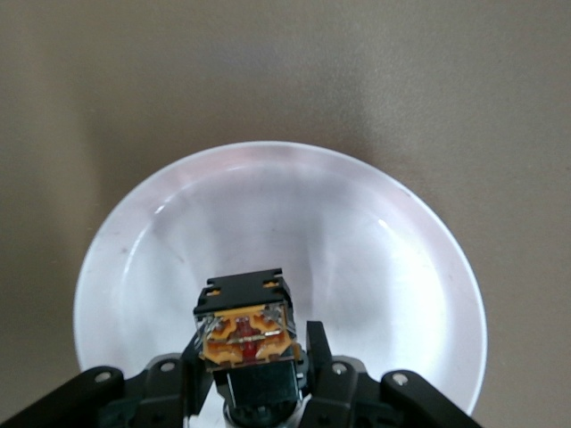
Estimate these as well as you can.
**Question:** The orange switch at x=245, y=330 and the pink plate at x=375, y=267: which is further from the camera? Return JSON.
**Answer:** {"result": "pink plate"}

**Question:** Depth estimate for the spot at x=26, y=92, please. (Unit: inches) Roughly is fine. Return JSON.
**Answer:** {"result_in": 6}

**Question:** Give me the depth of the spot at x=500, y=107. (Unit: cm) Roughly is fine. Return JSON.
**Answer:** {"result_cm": 15}

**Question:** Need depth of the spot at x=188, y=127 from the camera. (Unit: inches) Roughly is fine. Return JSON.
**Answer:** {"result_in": 6}

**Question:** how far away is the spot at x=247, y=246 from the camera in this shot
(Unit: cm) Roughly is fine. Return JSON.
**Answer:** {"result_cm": 16}

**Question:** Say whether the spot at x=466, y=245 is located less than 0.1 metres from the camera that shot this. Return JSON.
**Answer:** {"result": false}

